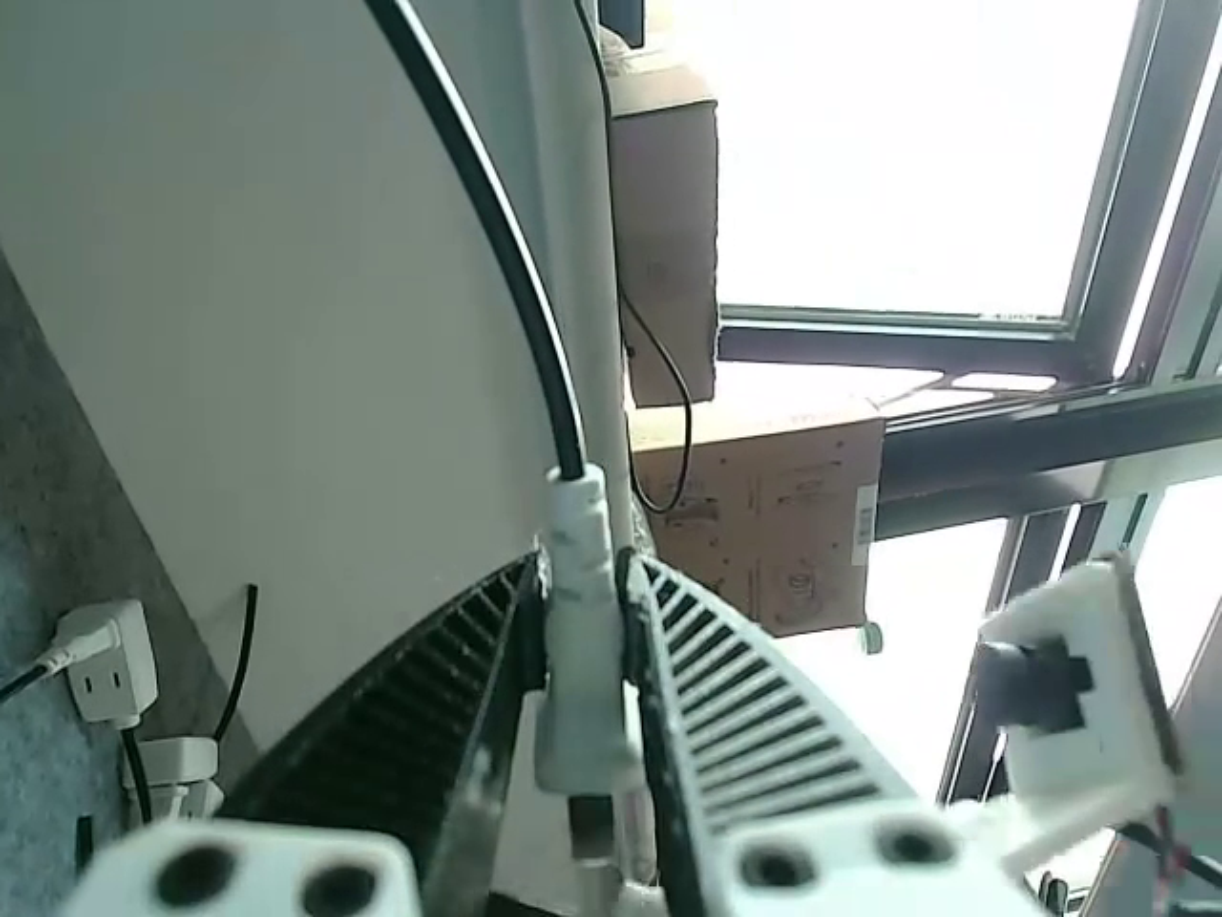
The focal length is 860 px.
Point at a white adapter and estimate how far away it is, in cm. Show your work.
Pixel: (111, 682)
Opposite edges: (95, 606), (122, 727)
Apparent span = √((122 - 95)² + (727 - 606)²) = 124 px
True span ≈ 5.7 cm
Distance from the camera = focal length × true span / apparent span = 860 × 5.7 / 124 = 39.5 cm
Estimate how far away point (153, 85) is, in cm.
34.6
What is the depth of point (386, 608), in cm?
52.5
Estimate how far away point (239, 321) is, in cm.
40.8
